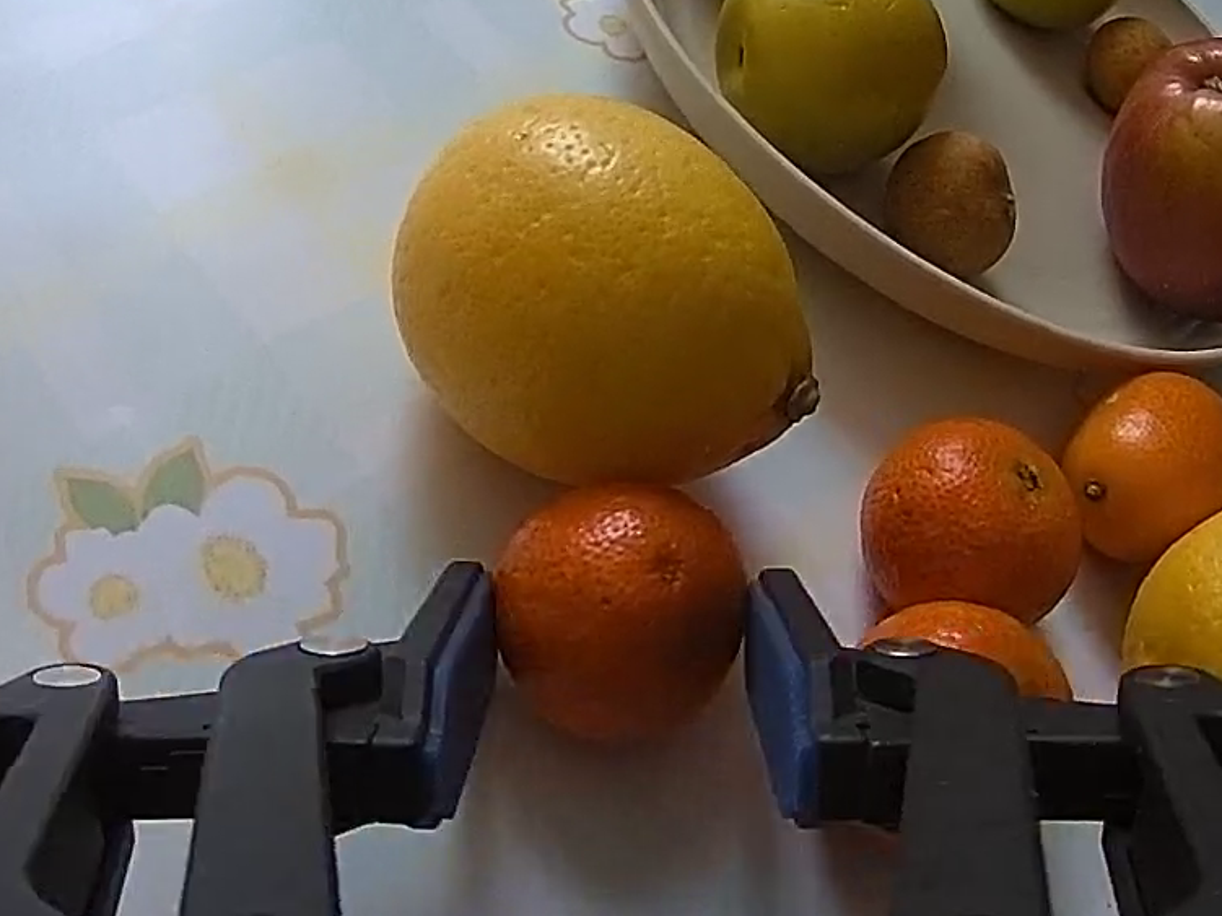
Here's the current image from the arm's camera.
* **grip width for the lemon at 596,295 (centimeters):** 5.3
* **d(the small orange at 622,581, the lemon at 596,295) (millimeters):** 37
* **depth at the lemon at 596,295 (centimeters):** 15.6
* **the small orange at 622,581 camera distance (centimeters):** 14.2
